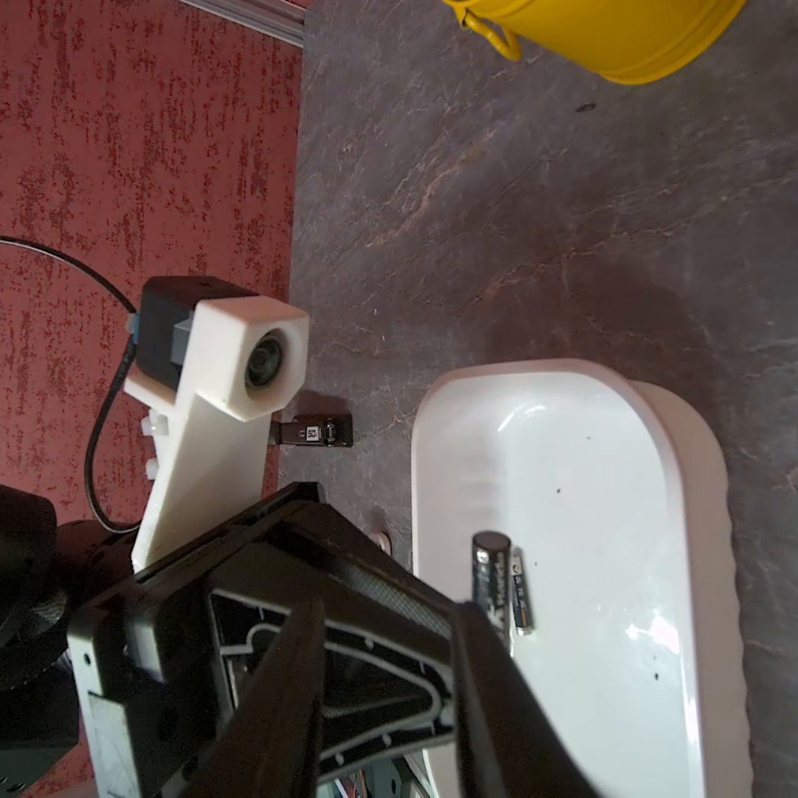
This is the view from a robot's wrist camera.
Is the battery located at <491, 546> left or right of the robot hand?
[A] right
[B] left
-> A
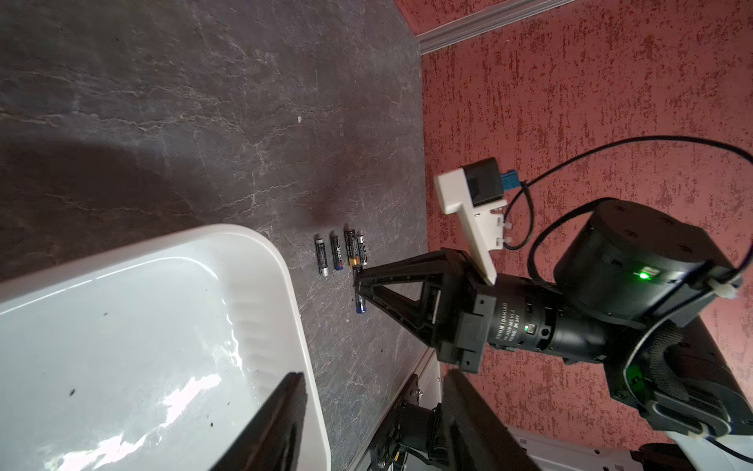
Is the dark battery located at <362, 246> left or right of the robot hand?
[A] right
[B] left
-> B
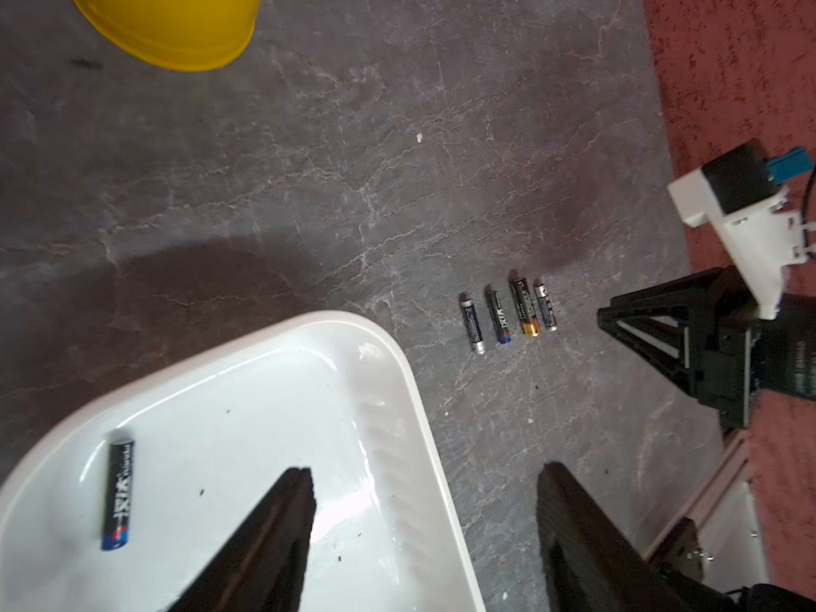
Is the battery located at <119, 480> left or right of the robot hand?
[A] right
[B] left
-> B
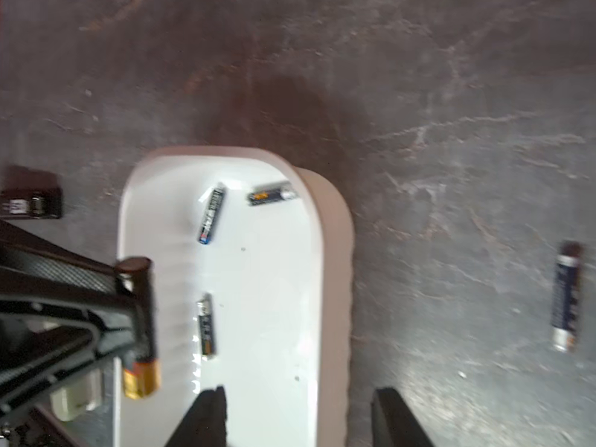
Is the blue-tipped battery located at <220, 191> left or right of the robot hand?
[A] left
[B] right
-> A
